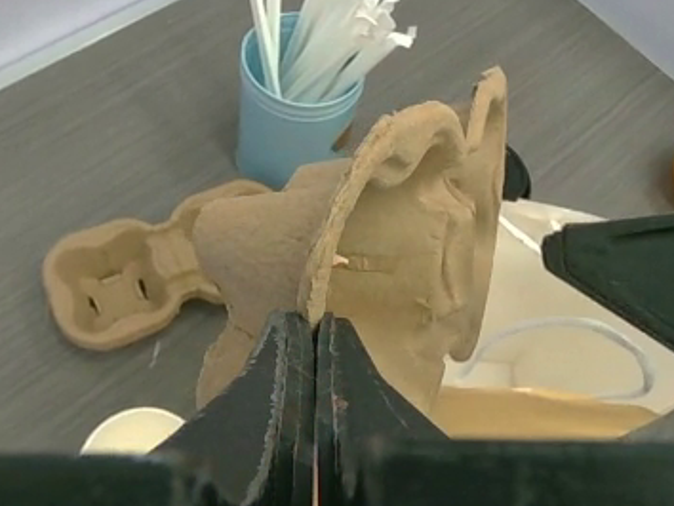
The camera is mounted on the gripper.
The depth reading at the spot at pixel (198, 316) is 675 mm.
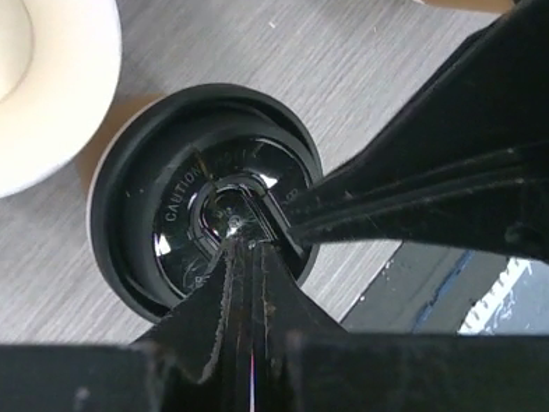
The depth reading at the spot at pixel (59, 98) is 158 mm.
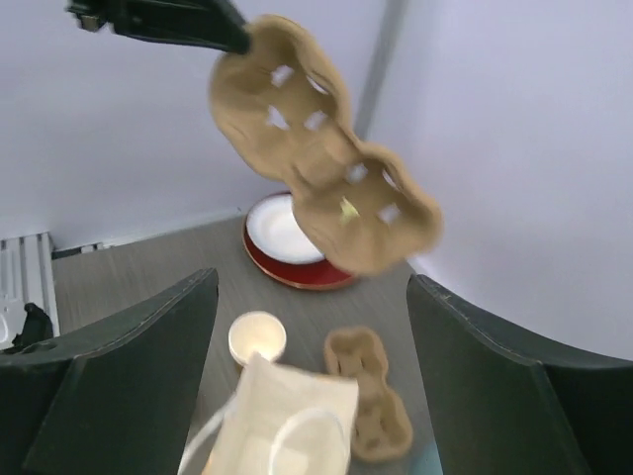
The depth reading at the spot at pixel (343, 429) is 376 mm.
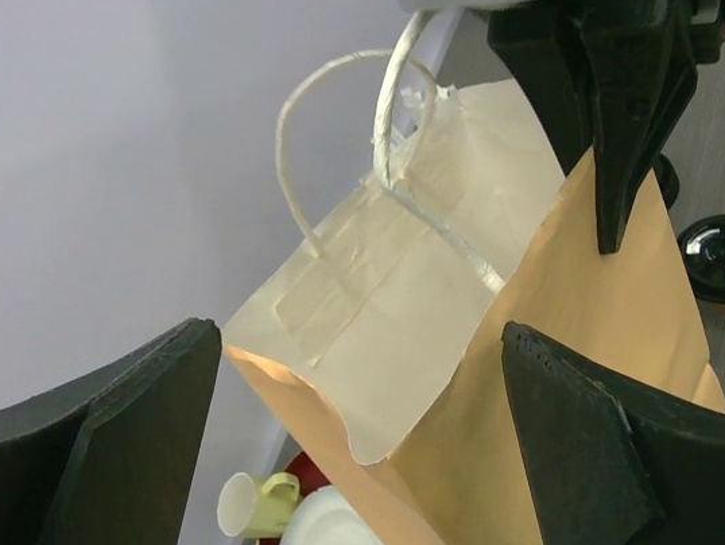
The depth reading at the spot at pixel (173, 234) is 758 mm.
